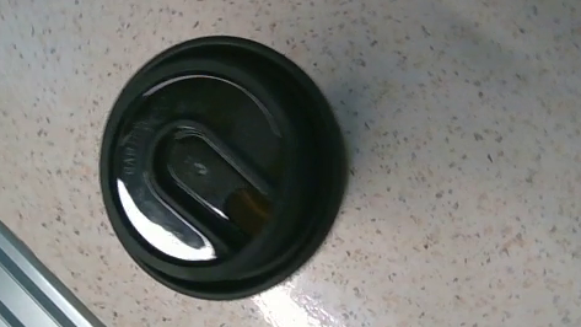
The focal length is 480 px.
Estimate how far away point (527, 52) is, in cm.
23.1
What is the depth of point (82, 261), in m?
0.310
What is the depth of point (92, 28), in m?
0.301
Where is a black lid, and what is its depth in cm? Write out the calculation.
Location: (224, 153)
Endpoints: (132, 256), (309, 78)
Span in the image = √((309 - 132)² + (256 - 78)²) = 251 px
Actual span ≈ 8.2 cm
Distance = focal length × actual span / span in the image = 480 × 8.2 / 251 = 15.7 cm
